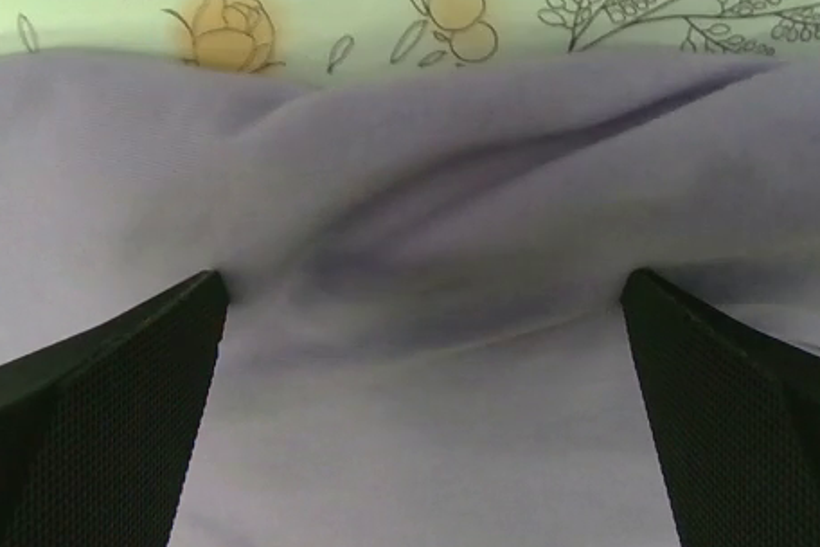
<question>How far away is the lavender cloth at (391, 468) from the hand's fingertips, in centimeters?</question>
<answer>I'd put it at 5.5 centimeters.</answer>
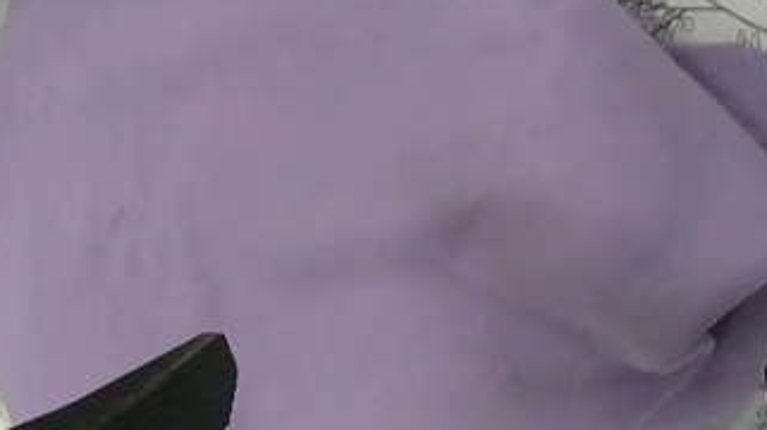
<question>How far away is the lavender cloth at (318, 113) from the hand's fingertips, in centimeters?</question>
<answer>I'd put it at 10.7 centimeters.</answer>
